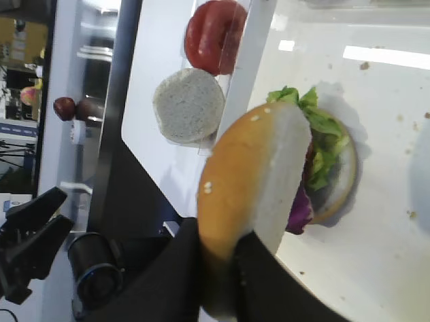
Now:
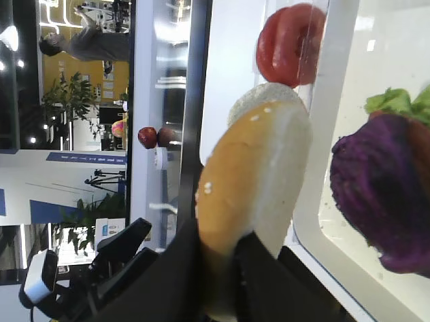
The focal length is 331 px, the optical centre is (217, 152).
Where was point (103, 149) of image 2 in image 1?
[8, 117]
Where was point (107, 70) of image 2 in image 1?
[19, 27]
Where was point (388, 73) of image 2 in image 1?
[289, 73]
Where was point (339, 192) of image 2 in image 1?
hidden
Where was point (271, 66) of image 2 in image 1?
[197, 53]
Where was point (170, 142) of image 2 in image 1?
[89, 117]
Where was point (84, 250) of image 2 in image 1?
out of view
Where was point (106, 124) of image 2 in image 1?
[13, 89]
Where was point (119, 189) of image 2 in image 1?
[25, 164]
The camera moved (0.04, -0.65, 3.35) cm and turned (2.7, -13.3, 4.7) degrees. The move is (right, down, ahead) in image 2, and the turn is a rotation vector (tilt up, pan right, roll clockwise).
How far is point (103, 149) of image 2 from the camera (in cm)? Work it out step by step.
Same point in image 1: (8, 117)
Lens distortion: small
With the camera's turn undone = (8, 117) rotated by (-2.7, 13.3, -4.7) degrees = (102, 148)
Parallax in x = 102 - 103 = -1 px, too small to triangulate
Estimated depth: about 531.9 cm
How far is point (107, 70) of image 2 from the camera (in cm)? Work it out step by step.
Same point in image 1: (19, 27)
Lens distortion: small
With the camera's turn undone = (19, 27) rotated by (-2.7, 13.3, -4.7) degrees = (106, 68)
Parallax in y = 68 - 70 = -2 px, too small to triangulate
Estimated depth: about 525.7 cm
